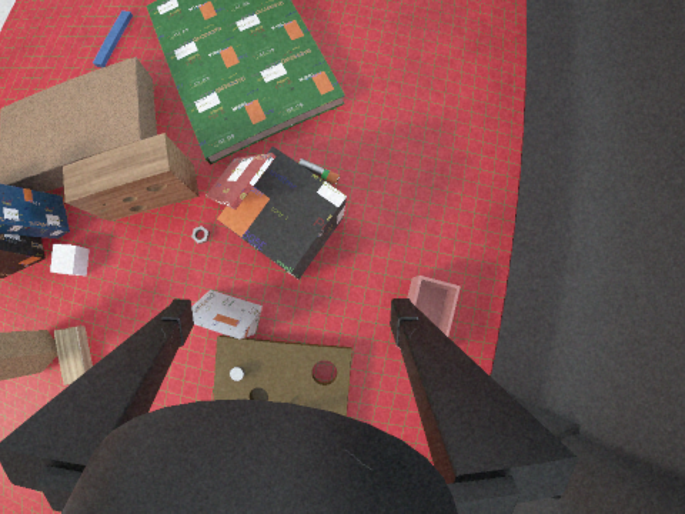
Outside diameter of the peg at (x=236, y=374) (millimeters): 13
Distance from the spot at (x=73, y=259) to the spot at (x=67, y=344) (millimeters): 93
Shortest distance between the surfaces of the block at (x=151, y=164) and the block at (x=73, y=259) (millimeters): 40
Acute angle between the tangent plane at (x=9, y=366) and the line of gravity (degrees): 0
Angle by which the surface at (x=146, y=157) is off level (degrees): 0
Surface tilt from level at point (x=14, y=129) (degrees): 0
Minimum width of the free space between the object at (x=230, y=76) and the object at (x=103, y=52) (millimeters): 28
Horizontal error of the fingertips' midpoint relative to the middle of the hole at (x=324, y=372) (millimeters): 63
